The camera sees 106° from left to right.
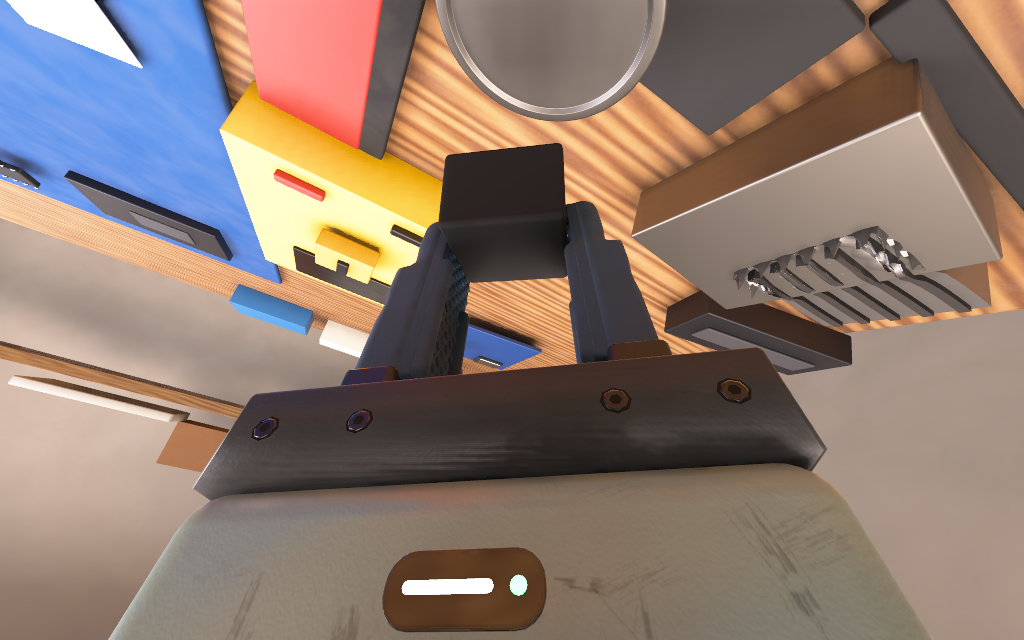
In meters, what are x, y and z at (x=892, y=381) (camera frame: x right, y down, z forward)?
(1.009, 0.163, 1.028)

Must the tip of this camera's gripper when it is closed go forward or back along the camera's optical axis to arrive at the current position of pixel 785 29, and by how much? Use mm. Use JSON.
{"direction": "forward", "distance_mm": 29}

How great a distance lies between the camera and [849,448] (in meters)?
1.05

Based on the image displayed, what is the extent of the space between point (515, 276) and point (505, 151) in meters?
0.04

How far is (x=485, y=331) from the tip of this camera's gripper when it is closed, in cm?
56.4

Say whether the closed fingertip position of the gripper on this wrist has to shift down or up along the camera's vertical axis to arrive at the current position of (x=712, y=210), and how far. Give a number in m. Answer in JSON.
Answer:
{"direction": "up", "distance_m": 0.041}

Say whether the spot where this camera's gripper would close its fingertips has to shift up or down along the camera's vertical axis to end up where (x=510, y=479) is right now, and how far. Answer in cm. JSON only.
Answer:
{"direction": "down", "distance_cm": 5.3}

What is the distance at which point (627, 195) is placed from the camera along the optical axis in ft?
1.06

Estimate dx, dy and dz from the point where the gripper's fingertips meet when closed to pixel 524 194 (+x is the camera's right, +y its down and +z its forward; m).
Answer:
(0.003, -0.009, -0.031)

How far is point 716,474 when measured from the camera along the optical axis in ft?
0.17

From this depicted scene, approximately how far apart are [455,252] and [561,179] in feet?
0.14

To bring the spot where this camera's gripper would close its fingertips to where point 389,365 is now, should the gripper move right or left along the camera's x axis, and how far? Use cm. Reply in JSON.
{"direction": "left", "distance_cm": 2.9}

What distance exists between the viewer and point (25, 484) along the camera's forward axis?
1.59 metres

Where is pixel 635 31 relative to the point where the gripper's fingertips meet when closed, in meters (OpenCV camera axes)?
(0.048, -0.085, 0.002)

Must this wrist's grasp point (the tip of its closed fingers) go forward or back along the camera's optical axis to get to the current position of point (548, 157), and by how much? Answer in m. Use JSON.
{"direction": "back", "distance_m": 0.027}

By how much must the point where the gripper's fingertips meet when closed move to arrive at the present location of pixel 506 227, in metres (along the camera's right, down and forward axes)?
(-0.003, 0.001, -0.031)

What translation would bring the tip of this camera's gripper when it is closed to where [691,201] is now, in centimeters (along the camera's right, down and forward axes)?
(11.9, -5.0, 10.7)

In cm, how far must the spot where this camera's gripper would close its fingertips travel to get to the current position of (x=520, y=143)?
18.4

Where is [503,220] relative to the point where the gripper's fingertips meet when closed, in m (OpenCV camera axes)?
(-0.004, -0.001, -0.033)

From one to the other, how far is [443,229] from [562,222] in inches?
1.46
